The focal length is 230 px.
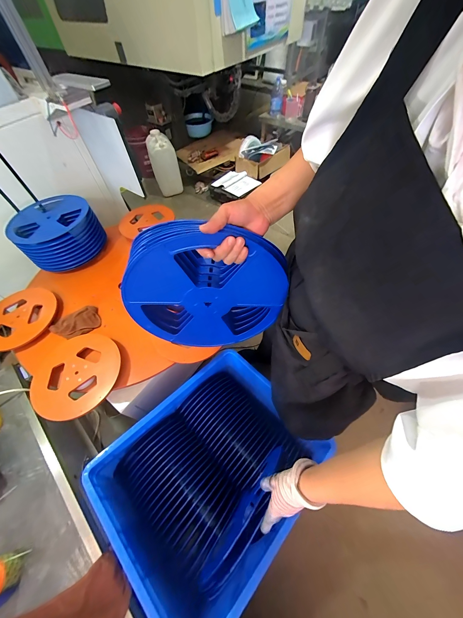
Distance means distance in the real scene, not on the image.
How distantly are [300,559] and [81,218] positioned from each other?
1.622m

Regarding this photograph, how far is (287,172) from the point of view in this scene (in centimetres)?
35.4

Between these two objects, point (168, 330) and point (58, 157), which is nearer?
point (168, 330)

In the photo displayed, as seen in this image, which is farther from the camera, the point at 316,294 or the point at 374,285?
the point at 316,294

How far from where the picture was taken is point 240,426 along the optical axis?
810 millimetres

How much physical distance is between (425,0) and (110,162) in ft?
4.230

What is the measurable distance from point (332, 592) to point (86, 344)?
4.057 ft

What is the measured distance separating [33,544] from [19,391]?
449 millimetres

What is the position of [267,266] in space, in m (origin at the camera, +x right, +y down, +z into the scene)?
(0.065, -0.076, 0.414)

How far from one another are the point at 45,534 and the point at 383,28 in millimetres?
1080

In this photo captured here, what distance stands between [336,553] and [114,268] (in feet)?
5.184

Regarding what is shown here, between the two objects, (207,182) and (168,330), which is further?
(207,182)

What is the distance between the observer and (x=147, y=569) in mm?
615

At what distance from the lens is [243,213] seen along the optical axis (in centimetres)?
35.4

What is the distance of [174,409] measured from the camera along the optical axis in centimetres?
81.7

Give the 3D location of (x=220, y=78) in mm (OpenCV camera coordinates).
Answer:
(-103, -2075, 2074)

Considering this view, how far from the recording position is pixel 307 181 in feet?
1.199

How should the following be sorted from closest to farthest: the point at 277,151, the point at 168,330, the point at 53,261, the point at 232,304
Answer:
1. the point at 232,304
2. the point at 168,330
3. the point at 53,261
4. the point at 277,151

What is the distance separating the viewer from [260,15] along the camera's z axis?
60.70 inches

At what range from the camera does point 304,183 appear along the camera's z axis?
367 millimetres

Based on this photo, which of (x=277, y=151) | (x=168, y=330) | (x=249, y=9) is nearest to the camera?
(x=168, y=330)

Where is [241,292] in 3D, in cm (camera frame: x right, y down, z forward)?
(2.0, -3.3, 45.4)

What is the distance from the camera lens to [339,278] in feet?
0.793
